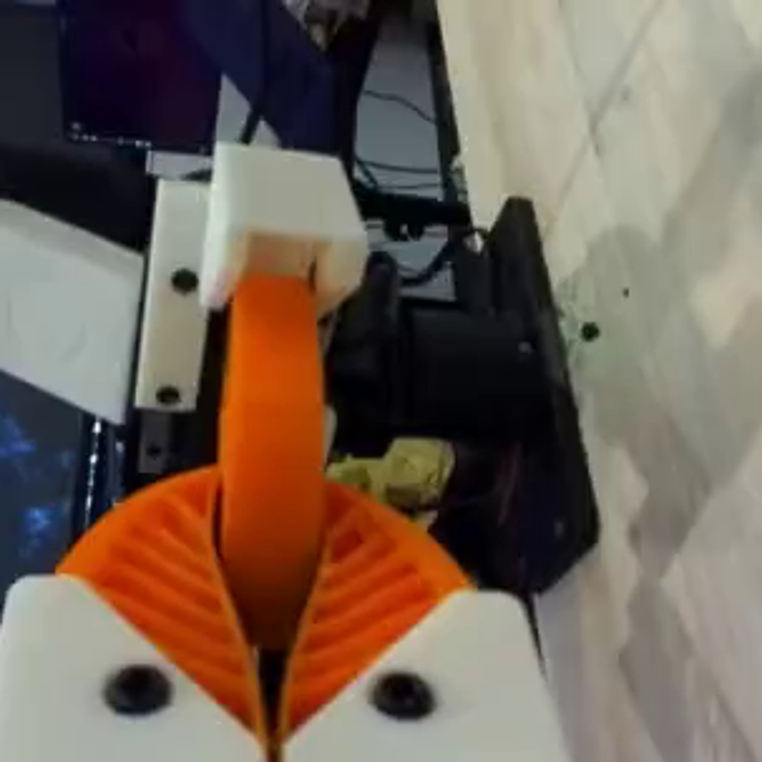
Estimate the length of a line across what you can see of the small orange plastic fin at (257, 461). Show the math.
Physical size ≈ 2.0 cm
Edges: (220, 461), (323, 461)
Size in pixels = 323 - 220 = 103 px
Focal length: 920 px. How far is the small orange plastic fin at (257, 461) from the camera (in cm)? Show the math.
Depth = focal length · physical size / size in pixels = 920 · 2.0 / 103 = 17.9 cm
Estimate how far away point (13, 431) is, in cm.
256.6
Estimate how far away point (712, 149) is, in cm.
32.8
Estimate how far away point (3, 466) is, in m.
2.523
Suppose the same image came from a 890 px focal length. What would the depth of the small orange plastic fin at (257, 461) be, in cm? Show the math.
Depth = focal length · physical size / size in pixels = 890 · 2.0 / 103 = 17.3 cm
